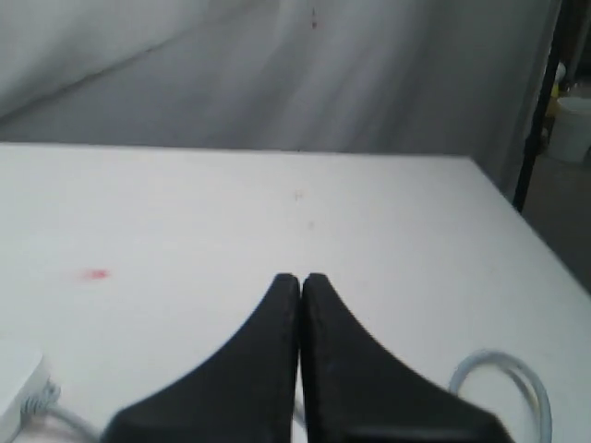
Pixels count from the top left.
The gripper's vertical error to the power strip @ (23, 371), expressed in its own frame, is 133 millimeters down.
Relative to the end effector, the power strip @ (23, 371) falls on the left.
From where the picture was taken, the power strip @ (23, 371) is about 297 millimeters away.
